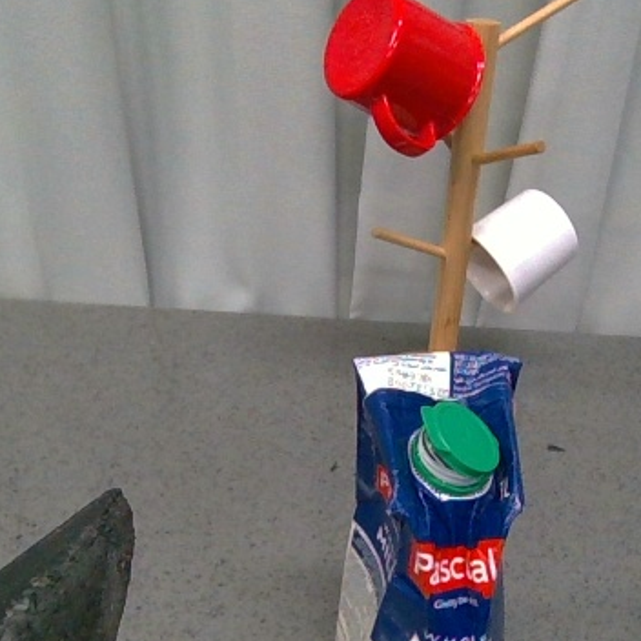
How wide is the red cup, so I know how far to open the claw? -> 9.3cm
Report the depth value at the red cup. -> 40.3cm
